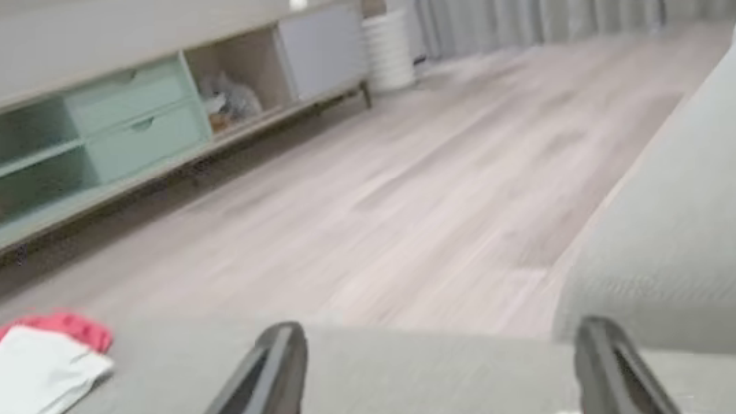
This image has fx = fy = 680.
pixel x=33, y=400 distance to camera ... 0.4 m.
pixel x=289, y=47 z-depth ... 2.8 m.
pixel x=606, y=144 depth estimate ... 1.9 m.
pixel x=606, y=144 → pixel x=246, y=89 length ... 1.5 m.
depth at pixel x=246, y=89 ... 2.8 m.
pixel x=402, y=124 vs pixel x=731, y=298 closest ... Pixel x=731, y=298.
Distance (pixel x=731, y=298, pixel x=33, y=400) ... 0.5 m.
